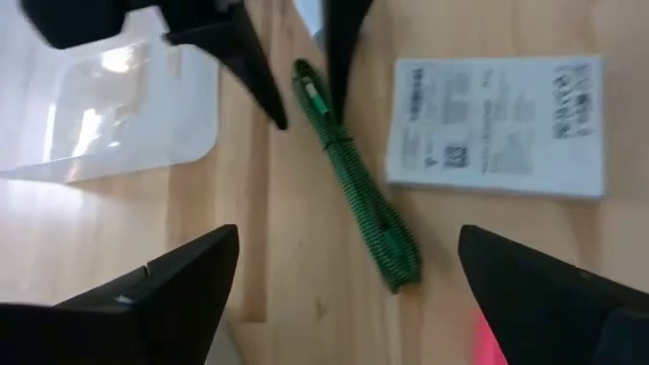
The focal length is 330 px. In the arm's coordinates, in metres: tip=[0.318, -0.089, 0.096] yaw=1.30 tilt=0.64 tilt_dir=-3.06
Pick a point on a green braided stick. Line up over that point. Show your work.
Green braided stick: at (357, 198)
Spot straight below the gripper: (383, 253)
Gap right in the image: about -0.015 m
Gap up in the image: about 0.034 m
Image right, in the arm's axes = (cos(yaw), sin(yaw)) = (cos(1.30), sin(1.30)) = (0.267, 0.964)
Image up, in the arm's axes = (-sin(yaw), cos(yaw)) = (-0.964, 0.267)
Move = gap right * image right + gap up * image up = -0.015 * (0.267, 0.964) + 0.034 * (-0.964, 0.267) = (-0.037, -0.005) m
Goal = tip + move = (0.318, -0.089) + (-0.037, -0.005) = (0.281, -0.094) m
Distance to move = sqrt((-0.037)^2 + (-0.005)^2) = 0.037 m
Lined up already (within 0.02 m)? 0.037 >= 0.02, so no
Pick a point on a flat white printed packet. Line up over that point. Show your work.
Flat white printed packet: at (497, 122)
Spot straight below the gripper: (383, 253)
Gap right in the image: about 0.071 m
Gap up in the image: about 0.075 m
Image right, in the arm's axes = (cos(yaw), sin(yaw)) = (cos(1.30), sin(1.30)) = (0.267, 0.964)
Image up, in the arm's axes = (-sin(yaw), cos(yaw)) = (-0.964, 0.267)
Move = gap right * image right + gap up * image up = 0.071 * (0.267, 0.964) + 0.075 * (-0.964, 0.267) = (-0.053, 0.088) m
Goal = tip + move = (0.318, -0.089) + (-0.053, 0.088) = (0.265, -0.001) m
Distance to move = sqrt((-0.053)^2 + 0.088^2) = 0.103 m
Lined up already (within 0.02 m)? 0.103 >= 0.02, so no
